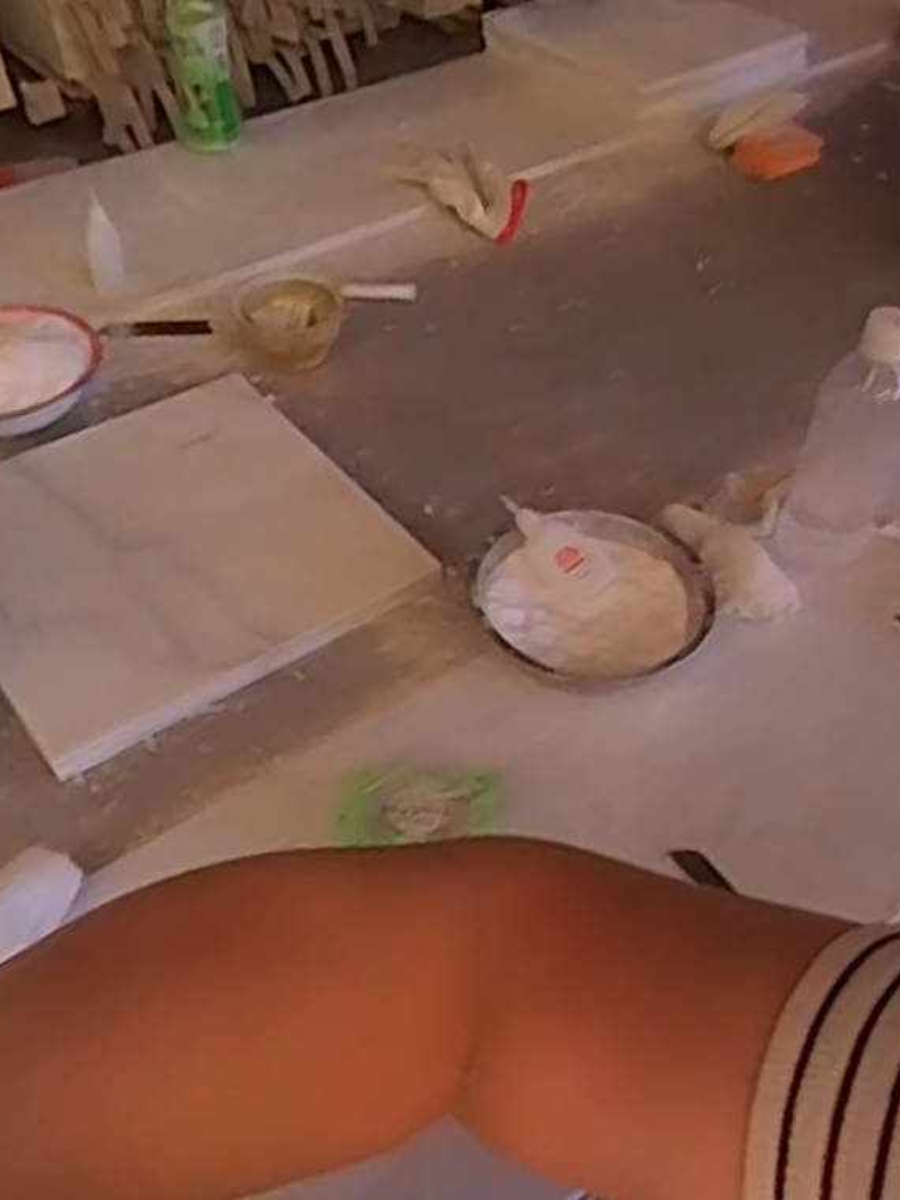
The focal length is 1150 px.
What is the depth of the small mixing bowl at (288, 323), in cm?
108.1
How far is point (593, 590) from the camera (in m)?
0.790
